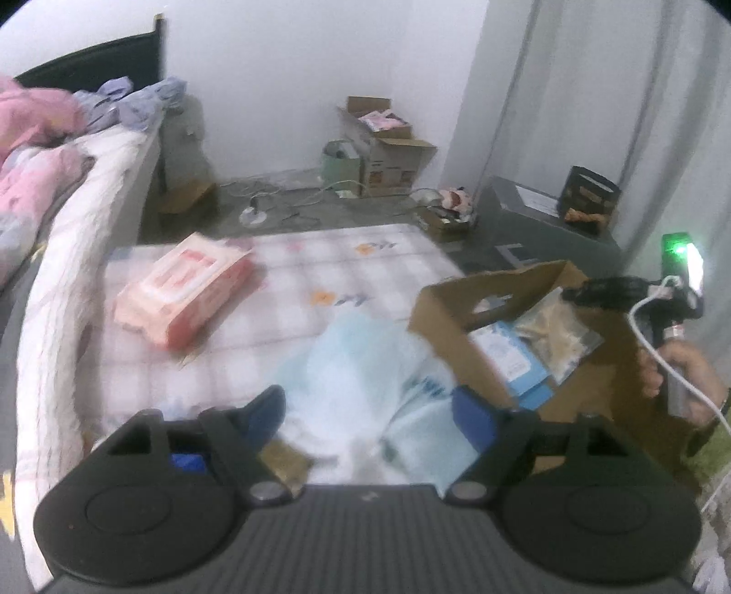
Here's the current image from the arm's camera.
Operator: Does the camera see point [622, 443] from a shorter distance than point [496, 55]?
(a) Yes (b) No
Robot: (a) Yes
Operator: camera to point [277, 63] distance pls
(a) 132.0 cm (b) 74.3 cm (c) 41.8 cm
Robot: (a) 132.0 cm
Operator: Point [246, 52] and point [549, 437]: distance?
(a) 337.8 cm (b) 100.4 cm (c) 184.2 cm
Robot: (c) 184.2 cm
Operator: What distance is point [496, 164] from the camera at?
(a) 259.0 cm (b) 435.4 cm (c) 154.1 cm
Robot: (c) 154.1 cm
Operator: Is point [495, 209] in excess of 200 cm from the lens?
(a) Yes (b) No
Robot: (b) No
Operator: Point [496, 164] to point [277, 63], how far?
(a) 122.3 cm (b) 227.3 cm
Robot: (a) 122.3 cm
Operator: the camera and point [549, 437] less than 4.4 cm apart?
(a) No (b) Yes
Robot: (a) No
Operator: How far does the camera sit from point [246, 52]?
(a) 64.4 cm (b) 121.6 cm (c) 433.5 cm (d) 229.6 cm
Robot: (b) 121.6 cm
